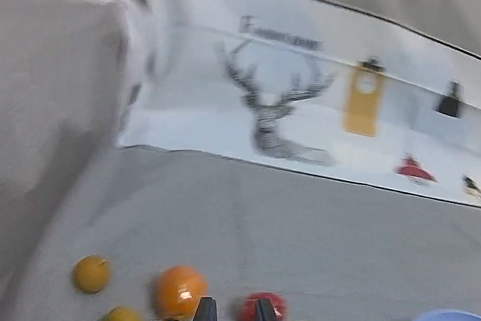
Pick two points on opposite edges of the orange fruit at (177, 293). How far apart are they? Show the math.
True size ≈ 3.6 cm
Opposite edges: (155, 293), (206, 293)
Apparent size = 206 - 155 = 51 px
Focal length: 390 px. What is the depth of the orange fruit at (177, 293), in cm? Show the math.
Depth = focal length * true size / apparent size = 390 * 3.6 / 51 = 27.5 cm
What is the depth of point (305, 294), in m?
0.334
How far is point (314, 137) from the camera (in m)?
0.590
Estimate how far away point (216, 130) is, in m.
0.543
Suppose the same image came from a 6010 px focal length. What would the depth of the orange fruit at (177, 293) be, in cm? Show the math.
Depth = focal length * true size / apparent size = 6010 * 3.6 / 51 = 424.2 cm
